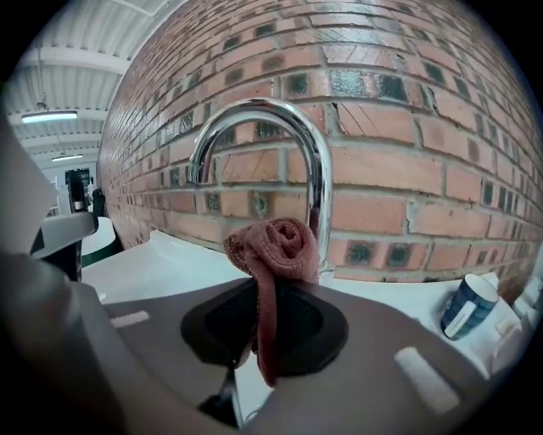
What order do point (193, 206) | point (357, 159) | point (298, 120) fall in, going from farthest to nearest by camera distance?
1. point (193, 206)
2. point (357, 159)
3. point (298, 120)

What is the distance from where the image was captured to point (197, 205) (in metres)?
0.256

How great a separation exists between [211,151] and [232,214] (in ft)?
0.420

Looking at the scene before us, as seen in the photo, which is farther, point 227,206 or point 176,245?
point 176,245

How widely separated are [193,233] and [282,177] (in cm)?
25.1

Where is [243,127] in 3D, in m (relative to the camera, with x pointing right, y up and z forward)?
(-0.044, 0.142, 0.180)

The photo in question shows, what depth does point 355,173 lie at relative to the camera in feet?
0.473

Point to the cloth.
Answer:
(276,249)

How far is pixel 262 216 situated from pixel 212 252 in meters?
0.155

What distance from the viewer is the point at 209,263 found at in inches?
9.63

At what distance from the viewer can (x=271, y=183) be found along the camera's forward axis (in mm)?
187

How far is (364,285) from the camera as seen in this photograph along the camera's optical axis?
0.528 ft

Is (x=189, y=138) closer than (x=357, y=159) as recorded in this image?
No

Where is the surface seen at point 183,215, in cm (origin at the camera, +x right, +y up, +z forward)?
(-21.9, 0.0, 28.4)

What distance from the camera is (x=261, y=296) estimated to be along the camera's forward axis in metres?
0.093

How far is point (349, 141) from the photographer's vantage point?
0.136 metres

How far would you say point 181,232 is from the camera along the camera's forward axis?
1.005ft

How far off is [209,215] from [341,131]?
0.268m
